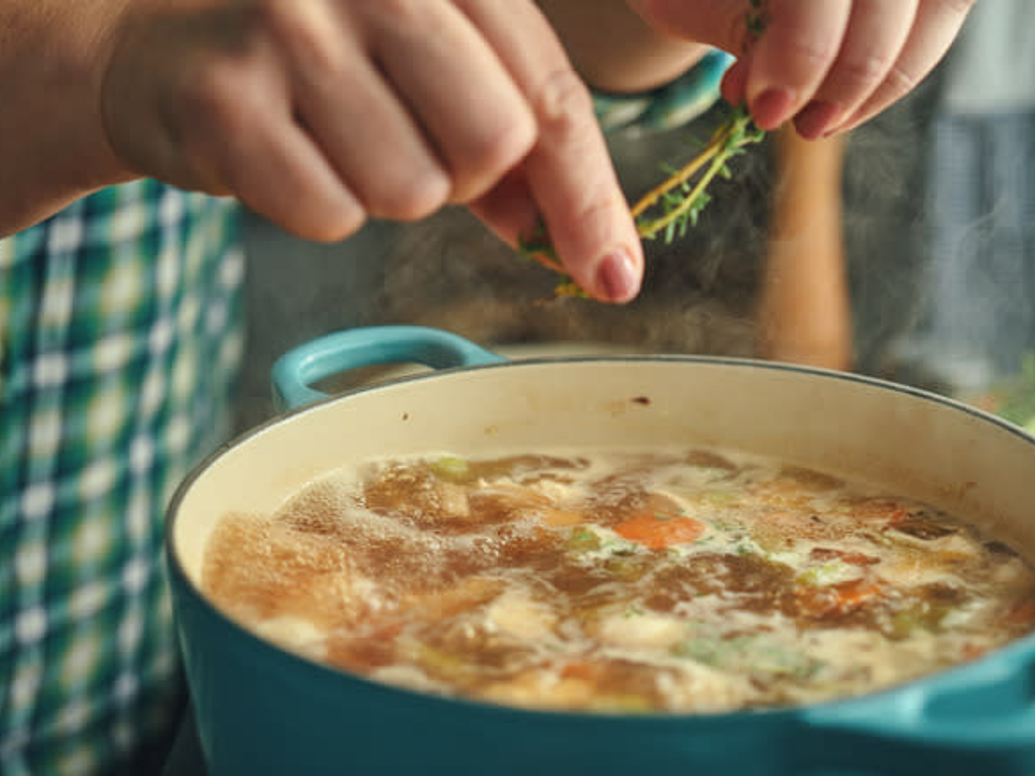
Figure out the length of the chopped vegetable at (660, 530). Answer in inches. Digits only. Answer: 1.1
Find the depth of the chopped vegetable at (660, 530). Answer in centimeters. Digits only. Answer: 51.4
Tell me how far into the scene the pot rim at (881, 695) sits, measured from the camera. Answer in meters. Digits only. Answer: 0.370
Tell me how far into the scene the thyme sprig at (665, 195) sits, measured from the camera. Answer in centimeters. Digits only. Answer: 50.4
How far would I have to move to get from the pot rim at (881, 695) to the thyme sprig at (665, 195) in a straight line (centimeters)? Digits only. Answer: 18.4
